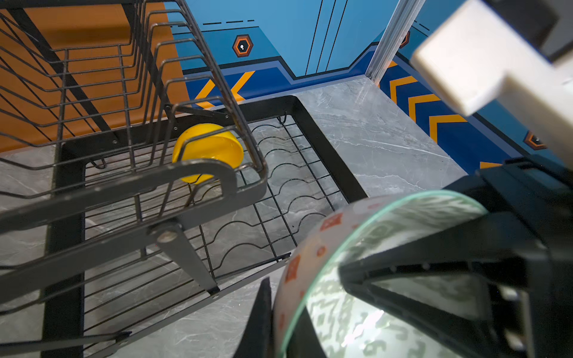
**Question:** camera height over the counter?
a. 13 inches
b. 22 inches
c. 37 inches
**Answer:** a

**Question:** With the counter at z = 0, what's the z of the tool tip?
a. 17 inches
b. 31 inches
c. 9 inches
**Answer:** c

